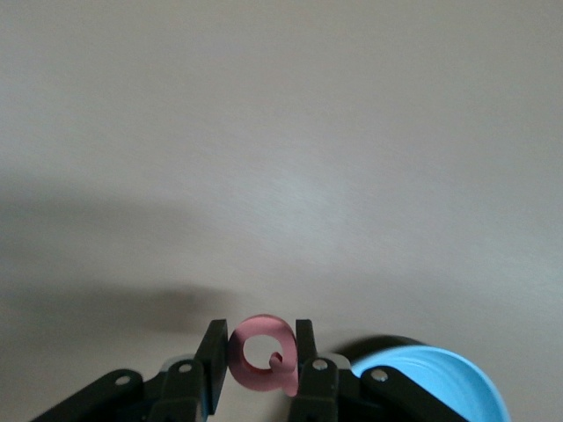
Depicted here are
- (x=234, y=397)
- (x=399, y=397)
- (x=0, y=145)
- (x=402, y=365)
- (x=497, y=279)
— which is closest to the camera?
(x=399, y=397)

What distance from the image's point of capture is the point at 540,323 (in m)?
0.307

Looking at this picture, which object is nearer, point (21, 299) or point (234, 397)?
point (21, 299)

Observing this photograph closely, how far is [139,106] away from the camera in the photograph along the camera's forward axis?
21.2 centimetres

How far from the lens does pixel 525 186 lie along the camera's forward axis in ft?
0.992

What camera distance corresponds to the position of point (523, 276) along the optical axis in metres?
0.301

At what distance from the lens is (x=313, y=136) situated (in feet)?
0.803

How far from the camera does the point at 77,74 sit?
0.202 meters

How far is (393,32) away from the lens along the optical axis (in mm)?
264

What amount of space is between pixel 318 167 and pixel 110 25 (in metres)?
0.160

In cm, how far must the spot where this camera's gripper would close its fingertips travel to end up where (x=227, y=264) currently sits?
7.3

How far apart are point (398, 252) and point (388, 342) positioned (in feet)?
0.229

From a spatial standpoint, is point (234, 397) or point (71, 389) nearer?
point (71, 389)

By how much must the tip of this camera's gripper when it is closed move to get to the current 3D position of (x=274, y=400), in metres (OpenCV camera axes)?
(0.004, 0.071, 0.072)

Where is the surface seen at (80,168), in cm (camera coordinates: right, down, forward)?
(-12.1, -2.6, 20.2)

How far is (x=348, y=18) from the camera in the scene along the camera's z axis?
253 millimetres

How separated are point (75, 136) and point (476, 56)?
31.3cm

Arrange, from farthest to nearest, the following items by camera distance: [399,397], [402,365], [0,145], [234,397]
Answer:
[402,365]
[234,397]
[0,145]
[399,397]

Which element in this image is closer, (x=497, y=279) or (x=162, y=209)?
(x=162, y=209)

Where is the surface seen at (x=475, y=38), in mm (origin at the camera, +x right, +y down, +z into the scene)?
(163, -148, 287)

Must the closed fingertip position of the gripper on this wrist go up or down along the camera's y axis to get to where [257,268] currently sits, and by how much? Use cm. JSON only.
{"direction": "up", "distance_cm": 2.1}

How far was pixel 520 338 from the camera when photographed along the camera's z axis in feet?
0.985

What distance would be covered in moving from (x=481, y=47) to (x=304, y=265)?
24.2 cm

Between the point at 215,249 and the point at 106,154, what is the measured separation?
0.293 ft

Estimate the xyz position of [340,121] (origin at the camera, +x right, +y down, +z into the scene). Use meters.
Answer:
(0.042, -0.067, 0.251)

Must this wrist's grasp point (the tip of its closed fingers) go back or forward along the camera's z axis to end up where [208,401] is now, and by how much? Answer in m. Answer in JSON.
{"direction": "back", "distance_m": 0.043}

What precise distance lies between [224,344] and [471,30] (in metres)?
0.314
